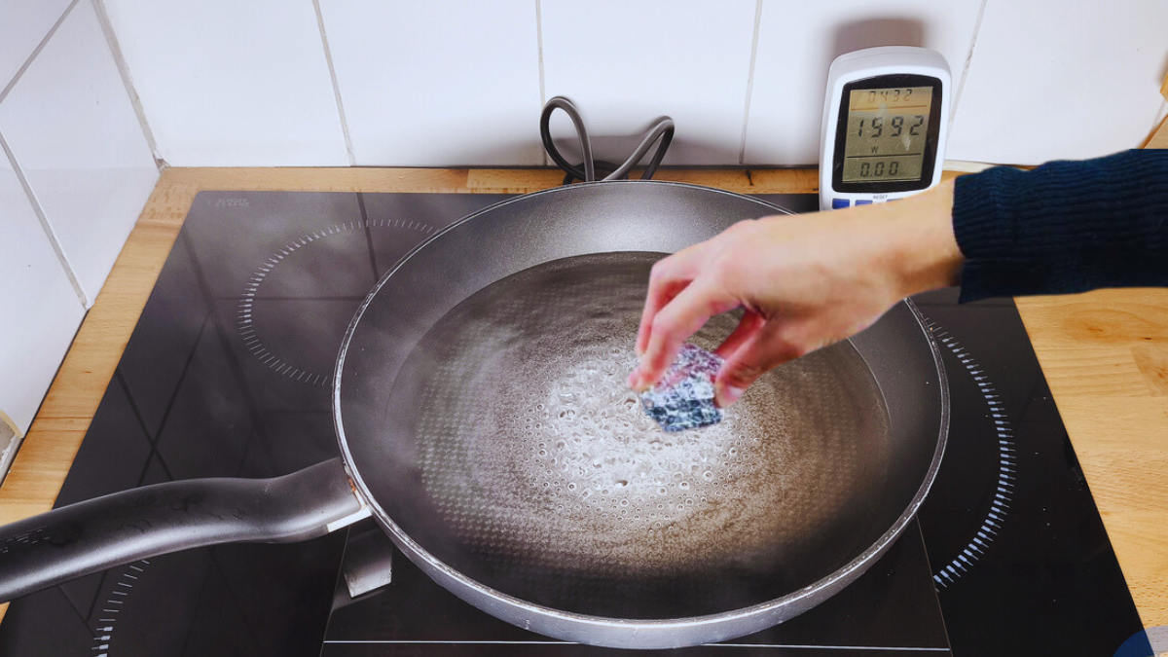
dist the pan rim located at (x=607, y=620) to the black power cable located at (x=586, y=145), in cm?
Around 36.1 centimetres, point to point.
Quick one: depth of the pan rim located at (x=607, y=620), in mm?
Depth: 442 millimetres.
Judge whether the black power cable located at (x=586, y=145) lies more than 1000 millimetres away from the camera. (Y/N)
N
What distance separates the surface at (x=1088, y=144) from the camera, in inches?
It's about 29.4 inches away.
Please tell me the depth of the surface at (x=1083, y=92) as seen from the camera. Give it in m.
It's about 0.721 metres away.
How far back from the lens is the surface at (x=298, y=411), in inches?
Estimated at 23.9 inches.
